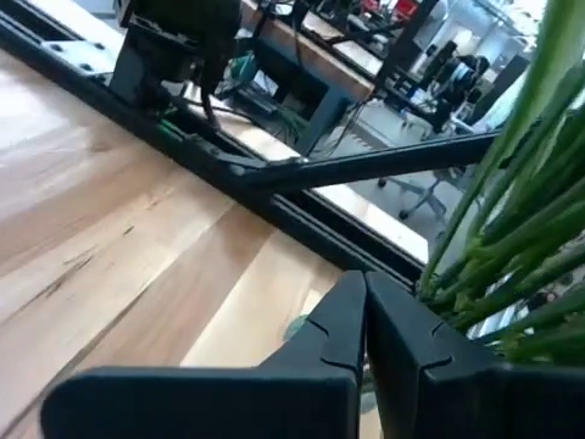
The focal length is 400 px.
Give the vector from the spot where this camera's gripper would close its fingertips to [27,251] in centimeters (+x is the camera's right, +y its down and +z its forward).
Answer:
(-16.9, -0.2, 12.7)

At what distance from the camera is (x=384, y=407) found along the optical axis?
0.080m

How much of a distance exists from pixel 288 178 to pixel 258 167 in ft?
0.102

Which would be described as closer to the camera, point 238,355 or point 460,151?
point 238,355

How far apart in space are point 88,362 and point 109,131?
0.225 meters

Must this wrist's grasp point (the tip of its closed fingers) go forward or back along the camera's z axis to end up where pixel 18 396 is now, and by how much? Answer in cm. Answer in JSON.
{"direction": "forward", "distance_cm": 7.2}

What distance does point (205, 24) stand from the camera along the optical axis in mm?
326

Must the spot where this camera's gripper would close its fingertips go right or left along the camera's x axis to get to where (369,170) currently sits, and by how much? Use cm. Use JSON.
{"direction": "right", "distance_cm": 4.5}

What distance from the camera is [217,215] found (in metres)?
0.347

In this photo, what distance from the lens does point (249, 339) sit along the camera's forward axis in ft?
0.854

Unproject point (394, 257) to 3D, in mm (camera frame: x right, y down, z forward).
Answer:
(105, 39, 396)

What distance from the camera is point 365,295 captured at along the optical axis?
8.6cm

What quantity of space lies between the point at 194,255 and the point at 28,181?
0.115 metres

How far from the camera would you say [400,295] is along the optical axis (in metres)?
0.085

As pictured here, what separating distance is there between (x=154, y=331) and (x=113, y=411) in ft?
0.696

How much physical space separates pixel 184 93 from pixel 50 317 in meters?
0.260

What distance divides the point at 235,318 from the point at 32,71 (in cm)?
29.8

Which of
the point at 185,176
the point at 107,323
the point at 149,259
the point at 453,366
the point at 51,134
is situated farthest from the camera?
the point at 185,176

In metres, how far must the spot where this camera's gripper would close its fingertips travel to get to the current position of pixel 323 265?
0.260

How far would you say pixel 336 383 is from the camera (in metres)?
0.034

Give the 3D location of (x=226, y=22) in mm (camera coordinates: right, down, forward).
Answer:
(-54, -162, 332)

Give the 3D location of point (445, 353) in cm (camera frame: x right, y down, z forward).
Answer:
(2.4, 2.1, 6.1)

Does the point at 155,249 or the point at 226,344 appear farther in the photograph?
the point at 155,249

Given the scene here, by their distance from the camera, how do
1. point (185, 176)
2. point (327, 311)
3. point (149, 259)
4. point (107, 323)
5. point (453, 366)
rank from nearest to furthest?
point (453, 366), point (327, 311), point (107, 323), point (149, 259), point (185, 176)

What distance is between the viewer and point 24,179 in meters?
0.274

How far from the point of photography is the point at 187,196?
1.133 feet

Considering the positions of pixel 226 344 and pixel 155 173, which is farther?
pixel 155 173
